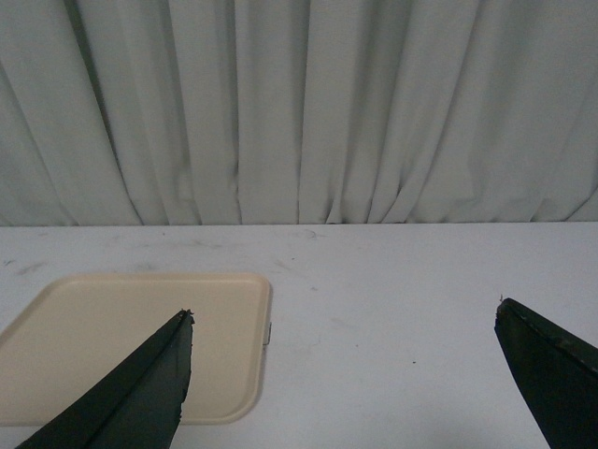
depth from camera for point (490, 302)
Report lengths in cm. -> Approx. 49.7 cm
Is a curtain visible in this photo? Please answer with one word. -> Yes
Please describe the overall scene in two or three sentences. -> A shallow, beige, tray-like object with rounded corners rests on the left side of a white surface that has faint marks on it. A pale grey curtain hangs in folds across the background. Two dark gripper fingers extend into view from the lower left and lower right.
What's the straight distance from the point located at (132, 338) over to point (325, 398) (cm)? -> Approx. 24.2 cm
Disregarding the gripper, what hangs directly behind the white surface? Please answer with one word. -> Curtain
